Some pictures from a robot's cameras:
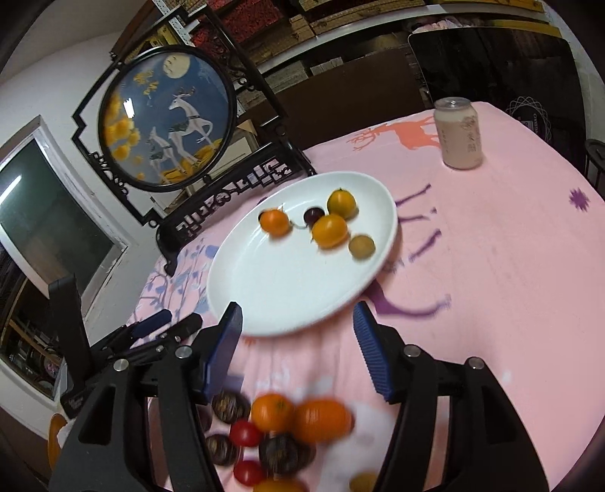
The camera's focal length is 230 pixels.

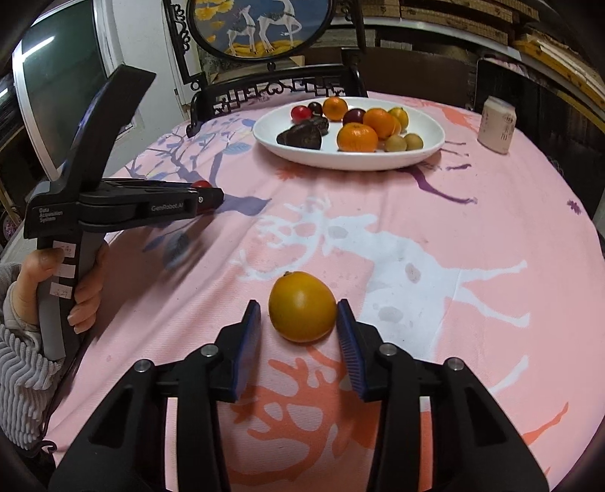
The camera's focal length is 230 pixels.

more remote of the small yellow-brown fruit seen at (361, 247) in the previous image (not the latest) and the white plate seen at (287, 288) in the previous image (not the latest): the white plate
